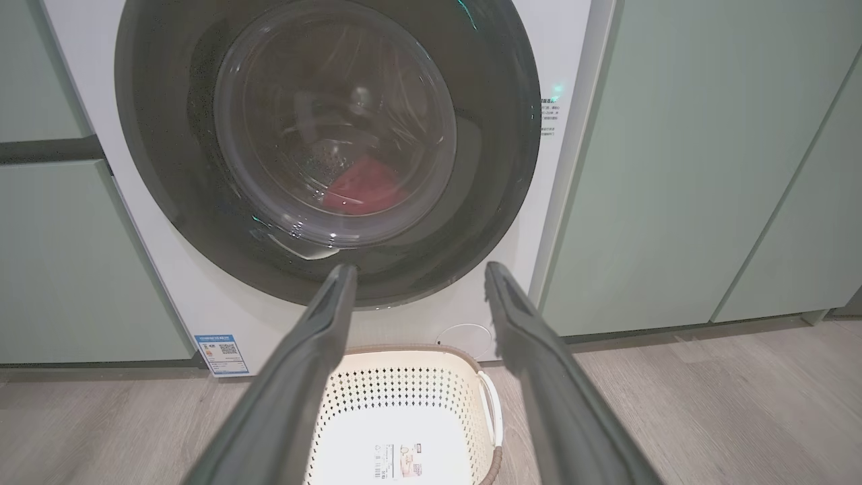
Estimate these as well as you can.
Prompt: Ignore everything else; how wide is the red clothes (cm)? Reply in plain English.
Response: The red clothes: about 9.8 centimeters.

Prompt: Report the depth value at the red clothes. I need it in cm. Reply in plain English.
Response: 48.4 centimeters, roughly.

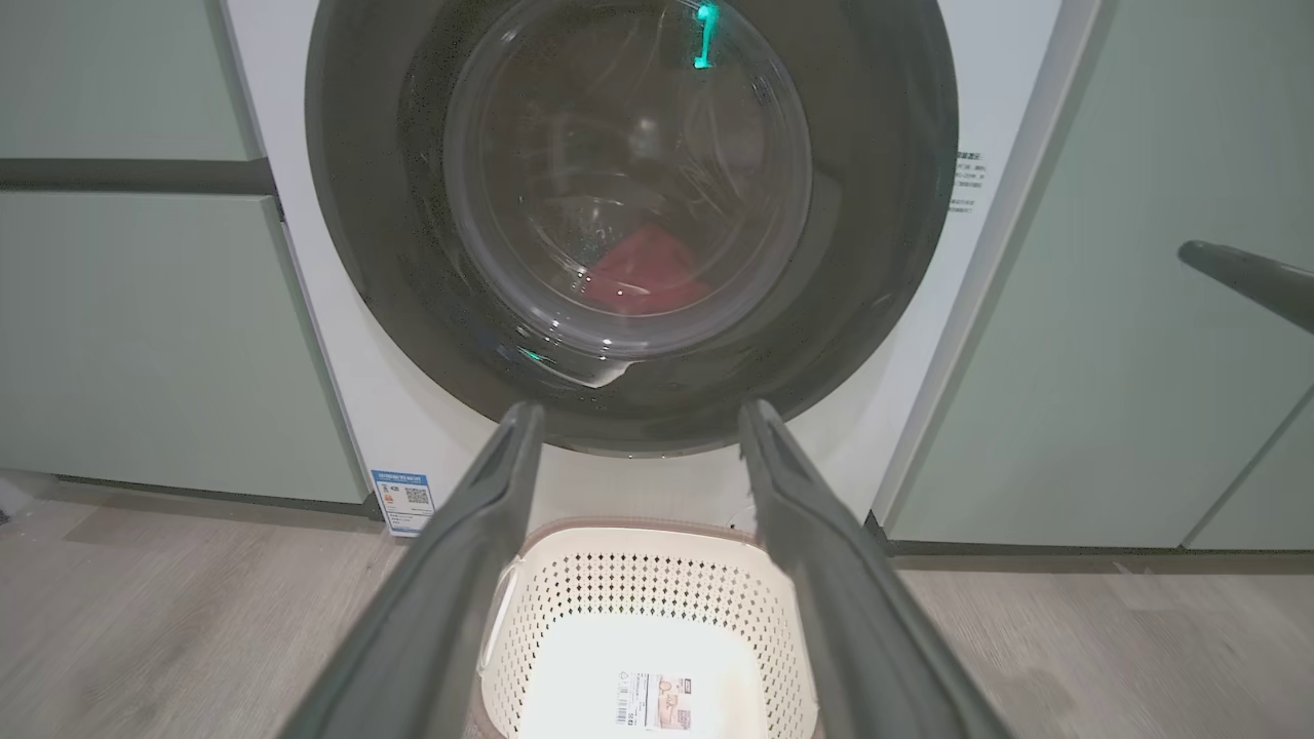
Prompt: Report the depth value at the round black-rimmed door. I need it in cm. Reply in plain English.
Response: 44.4 centimeters, roughly.

